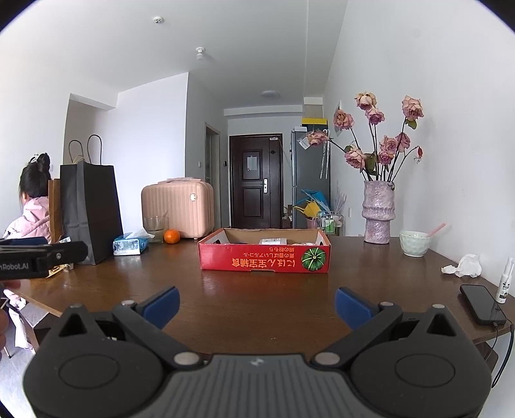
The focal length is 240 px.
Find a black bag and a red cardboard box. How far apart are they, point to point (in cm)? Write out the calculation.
Black bag: at (90, 205), depth ≈ 59.8 cm
Red cardboard box: at (235, 250), depth ≈ 57.6 cm
Gap in the image plane ≈ 47.6 cm
Depth gap = 59.8 − 57.6 = 2.2 cm
Straight-line distance = √(gap in the image plane² + depth gap²) = √(47.6² + 2.2²) = 47.7 cm
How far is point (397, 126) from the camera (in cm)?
96.1
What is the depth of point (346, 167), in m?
2.241
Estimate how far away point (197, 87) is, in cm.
314.7
